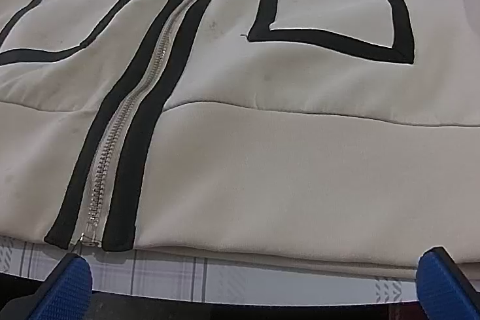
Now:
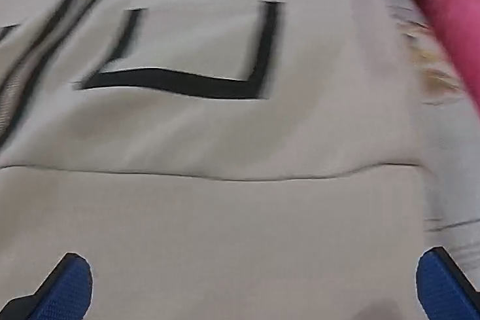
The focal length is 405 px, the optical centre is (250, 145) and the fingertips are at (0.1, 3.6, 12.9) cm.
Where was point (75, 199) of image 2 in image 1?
[270, 132]
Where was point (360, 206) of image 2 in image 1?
out of view
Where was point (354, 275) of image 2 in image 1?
out of view
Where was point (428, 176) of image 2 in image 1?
out of view
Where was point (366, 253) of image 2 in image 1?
out of view
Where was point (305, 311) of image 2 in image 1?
[476, 219]
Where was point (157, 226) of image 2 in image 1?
[351, 156]
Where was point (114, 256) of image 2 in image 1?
[316, 180]
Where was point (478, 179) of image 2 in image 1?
out of view
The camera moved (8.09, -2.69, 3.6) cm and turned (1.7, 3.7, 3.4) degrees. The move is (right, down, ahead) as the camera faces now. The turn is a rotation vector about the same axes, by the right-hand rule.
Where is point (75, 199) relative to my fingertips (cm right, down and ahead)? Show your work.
Same point in image 1: (270, 132)
Lens distortion: too large to triangulate
Depth ≈ 17.9 cm
Right of the camera ≈ -8.3 cm
Down from the camera ≈ 2.6 cm
Offset = (right, down, depth) - fingertips = (-8.3, 2.6, 17.9) - (0.1, 3.6, 12.9) = (-8.4, -1.0, 5.0) cm
Between the fingers? no
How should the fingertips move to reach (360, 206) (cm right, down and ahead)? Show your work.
Same point in image 1: out of view, so can't triangulate
Depth ≈ 17.0 cm
Right of the camera ≈ 4.8 cm
Down from the camera ≈ 2.6 cm
Offset = (right, down, depth) - fingertips = (4.8, 2.6, 17.0) - (0.1, 3.6, 12.9) = (4.7, -1.0, 4.1) cm
Between the fingers? no
